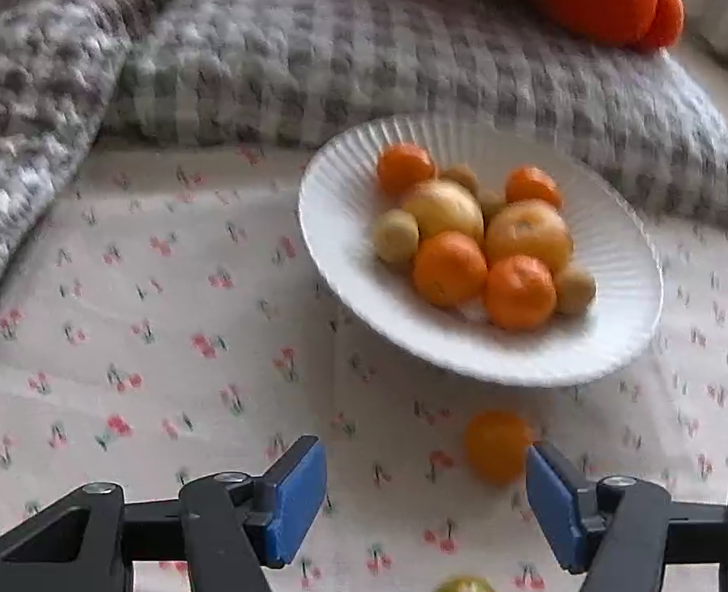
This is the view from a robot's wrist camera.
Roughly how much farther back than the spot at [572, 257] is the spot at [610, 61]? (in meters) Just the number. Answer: 0.124
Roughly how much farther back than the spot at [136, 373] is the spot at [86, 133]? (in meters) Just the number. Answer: 0.063
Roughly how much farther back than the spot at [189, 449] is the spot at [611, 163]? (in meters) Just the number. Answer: 0.165
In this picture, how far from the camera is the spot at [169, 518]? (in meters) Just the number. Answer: 0.093
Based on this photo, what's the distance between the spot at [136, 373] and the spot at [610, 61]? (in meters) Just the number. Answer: 0.457
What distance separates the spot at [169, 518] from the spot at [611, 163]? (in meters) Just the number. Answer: 0.420
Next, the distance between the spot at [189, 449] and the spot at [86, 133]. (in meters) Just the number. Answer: 0.213
